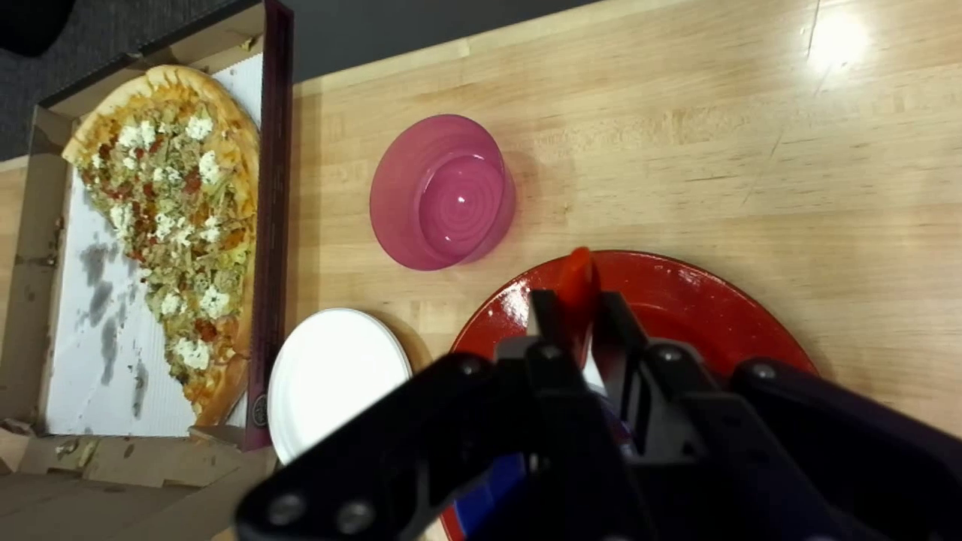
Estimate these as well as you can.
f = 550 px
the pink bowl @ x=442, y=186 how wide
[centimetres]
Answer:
11.4 centimetres
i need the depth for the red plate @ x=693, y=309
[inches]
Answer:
13.4 inches
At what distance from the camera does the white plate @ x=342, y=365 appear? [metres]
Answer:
0.480 metres
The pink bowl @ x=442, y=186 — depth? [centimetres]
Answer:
45.4 centimetres
